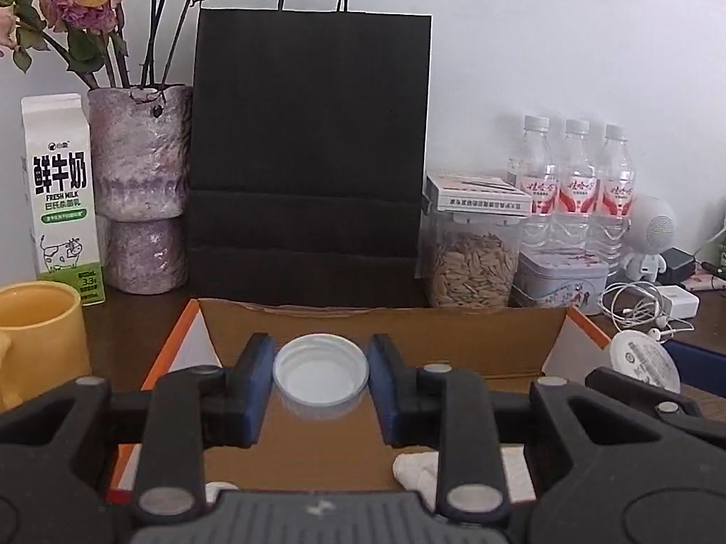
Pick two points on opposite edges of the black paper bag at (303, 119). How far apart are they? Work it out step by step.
Physical size ≈ 24.8 cm
Endpoints: (192, 117), (425, 122)
Apparent size = sqrt((425 - 192)^2 + (122 - 117)^2) = 233 px
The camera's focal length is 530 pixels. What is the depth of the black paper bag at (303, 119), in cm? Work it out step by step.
Depth = focal length * physical size / apparent size = 530 * 24.8 / 233 = 56.4 cm
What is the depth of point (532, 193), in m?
0.62
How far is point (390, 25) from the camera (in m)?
0.52
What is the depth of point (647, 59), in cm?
62.8
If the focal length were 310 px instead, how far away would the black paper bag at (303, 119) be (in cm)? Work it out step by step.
Depth = focal length * physical size / apparent size = 310 * 24.8 / 233 = 33.0 cm
